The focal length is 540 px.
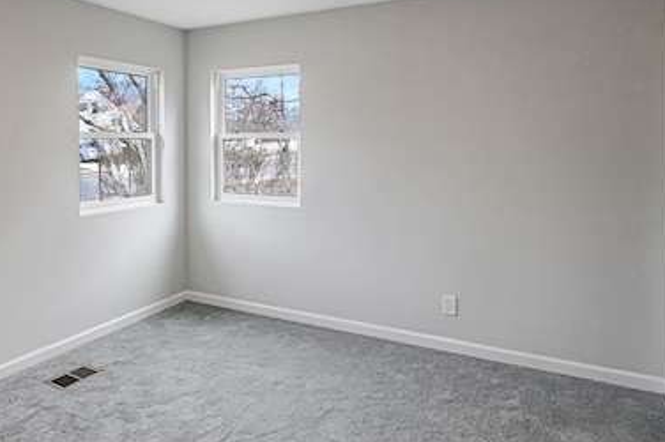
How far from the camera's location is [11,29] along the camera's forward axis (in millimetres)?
3060

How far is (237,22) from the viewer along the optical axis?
430 centimetres

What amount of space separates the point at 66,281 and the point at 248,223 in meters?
1.51

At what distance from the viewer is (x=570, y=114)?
341cm

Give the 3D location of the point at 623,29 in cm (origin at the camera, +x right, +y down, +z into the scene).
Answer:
(169, -113, 322)

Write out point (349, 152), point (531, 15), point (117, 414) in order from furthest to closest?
point (349, 152) → point (531, 15) → point (117, 414)

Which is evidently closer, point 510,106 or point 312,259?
point 510,106

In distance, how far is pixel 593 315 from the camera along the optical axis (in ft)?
11.6

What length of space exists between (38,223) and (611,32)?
12.4 feet

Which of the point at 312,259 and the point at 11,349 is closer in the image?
the point at 11,349

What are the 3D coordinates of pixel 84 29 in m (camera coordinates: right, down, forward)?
(-1.79, -1.38, 3.57)

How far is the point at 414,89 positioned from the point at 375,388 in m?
1.99

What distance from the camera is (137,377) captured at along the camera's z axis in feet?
10.9

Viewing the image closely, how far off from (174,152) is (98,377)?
2008 mm

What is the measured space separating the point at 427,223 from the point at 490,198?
461mm

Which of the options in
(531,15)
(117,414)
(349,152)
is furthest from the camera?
(349,152)

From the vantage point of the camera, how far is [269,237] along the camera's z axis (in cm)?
446

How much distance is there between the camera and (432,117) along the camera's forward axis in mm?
3761

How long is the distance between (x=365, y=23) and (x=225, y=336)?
100 inches

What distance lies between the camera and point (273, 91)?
4407 mm

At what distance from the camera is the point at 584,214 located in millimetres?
3464

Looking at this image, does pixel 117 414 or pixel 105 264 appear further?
pixel 105 264

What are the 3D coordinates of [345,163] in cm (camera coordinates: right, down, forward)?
(9, -45, 409)
